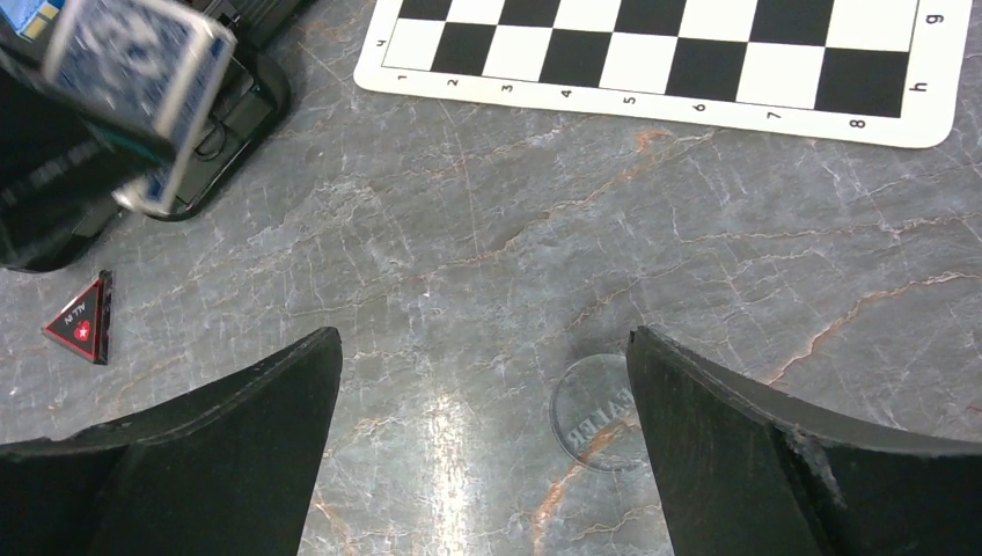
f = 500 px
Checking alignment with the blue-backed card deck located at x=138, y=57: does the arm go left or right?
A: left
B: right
A

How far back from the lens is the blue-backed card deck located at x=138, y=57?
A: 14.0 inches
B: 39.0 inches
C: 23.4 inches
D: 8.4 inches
D

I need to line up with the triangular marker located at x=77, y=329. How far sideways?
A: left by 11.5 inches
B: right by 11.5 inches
A

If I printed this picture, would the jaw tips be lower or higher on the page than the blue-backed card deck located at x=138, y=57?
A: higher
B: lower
B

